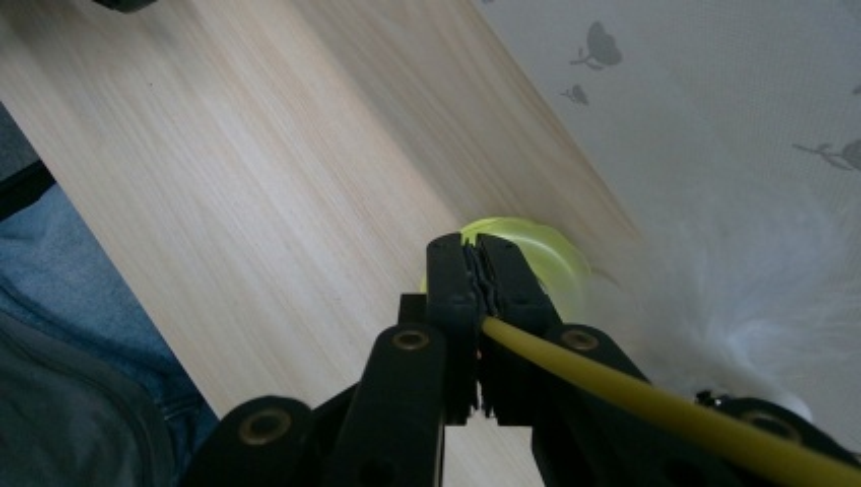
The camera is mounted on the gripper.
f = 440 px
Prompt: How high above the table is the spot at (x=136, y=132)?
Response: 0.0 centimetres.

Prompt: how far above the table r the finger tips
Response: 15.3 centimetres.

